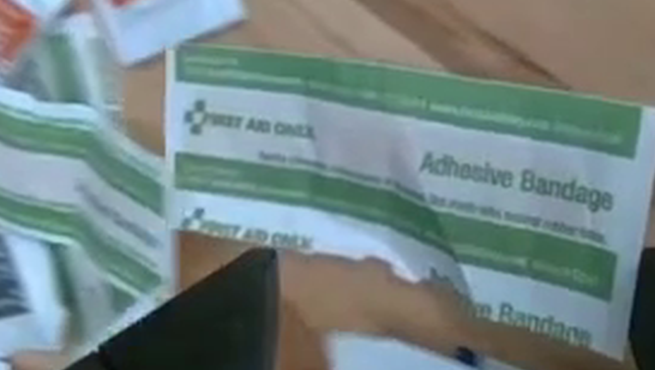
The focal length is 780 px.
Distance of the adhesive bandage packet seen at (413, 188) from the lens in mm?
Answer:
121 mm
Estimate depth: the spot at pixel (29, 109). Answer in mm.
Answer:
167 mm
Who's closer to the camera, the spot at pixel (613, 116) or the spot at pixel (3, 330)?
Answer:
the spot at pixel (613, 116)
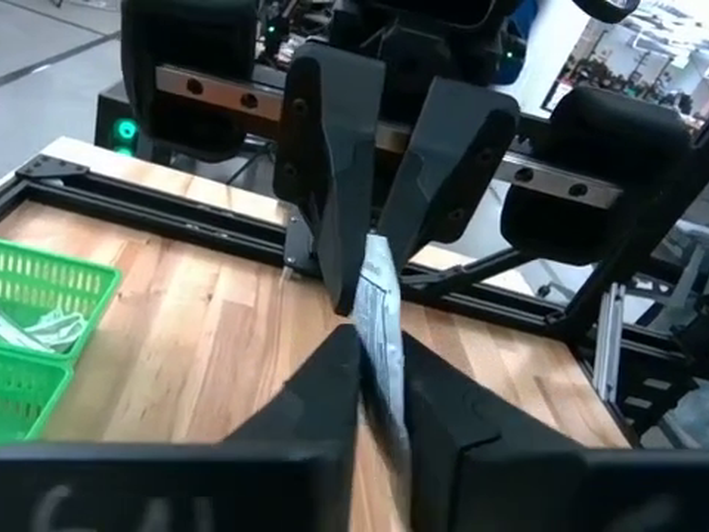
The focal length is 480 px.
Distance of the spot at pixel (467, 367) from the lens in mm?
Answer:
590 mm
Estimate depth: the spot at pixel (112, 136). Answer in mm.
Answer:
2103 mm
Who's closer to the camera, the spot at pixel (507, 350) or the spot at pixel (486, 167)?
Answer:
the spot at pixel (486, 167)
